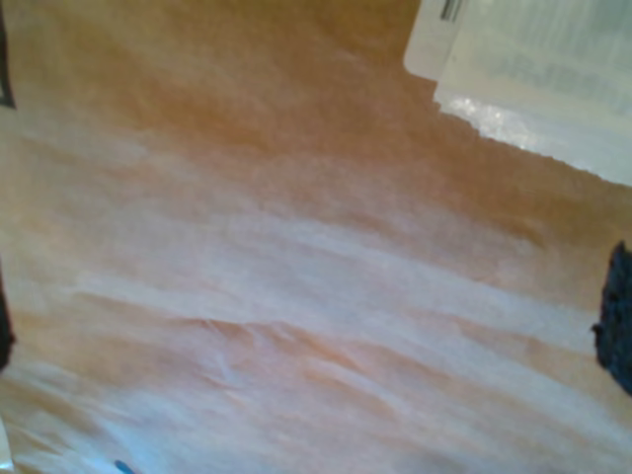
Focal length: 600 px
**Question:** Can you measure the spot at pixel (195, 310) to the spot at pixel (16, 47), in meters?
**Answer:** 0.106 meters

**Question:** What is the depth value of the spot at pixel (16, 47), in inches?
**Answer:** 6.4 inches

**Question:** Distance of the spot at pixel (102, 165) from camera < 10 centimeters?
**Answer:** no

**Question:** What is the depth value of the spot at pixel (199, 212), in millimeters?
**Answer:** 186 millimeters

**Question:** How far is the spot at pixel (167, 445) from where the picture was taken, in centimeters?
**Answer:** 30.9 centimeters

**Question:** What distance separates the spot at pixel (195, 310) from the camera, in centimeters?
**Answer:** 22.6 centimeters

